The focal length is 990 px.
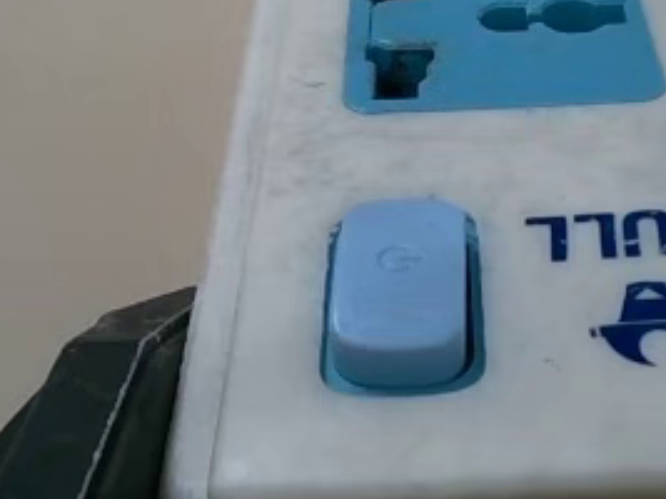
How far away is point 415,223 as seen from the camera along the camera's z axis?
0.260 ft

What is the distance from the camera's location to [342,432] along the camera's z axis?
7.0 centimetres

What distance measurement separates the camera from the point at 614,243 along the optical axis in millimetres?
79

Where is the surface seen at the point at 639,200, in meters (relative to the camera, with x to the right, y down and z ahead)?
(0.026, -0.004, 0.082)

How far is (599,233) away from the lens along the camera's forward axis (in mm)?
80

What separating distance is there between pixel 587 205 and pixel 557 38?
0.026 meters

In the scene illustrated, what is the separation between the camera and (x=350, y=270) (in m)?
0.076

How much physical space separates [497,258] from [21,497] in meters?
0.039

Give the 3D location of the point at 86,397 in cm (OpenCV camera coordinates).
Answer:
(-1.7, 1.0, 7.2)

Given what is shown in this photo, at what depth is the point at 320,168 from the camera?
89 mm

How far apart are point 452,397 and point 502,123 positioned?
3.1cm

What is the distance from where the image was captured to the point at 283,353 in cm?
7.5

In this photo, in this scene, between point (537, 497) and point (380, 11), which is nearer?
point (537, 497)

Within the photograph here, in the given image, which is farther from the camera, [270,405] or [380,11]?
[380,11]

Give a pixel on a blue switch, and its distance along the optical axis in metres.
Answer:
(400,288), 0.074 metres

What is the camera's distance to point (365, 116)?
0.308ft
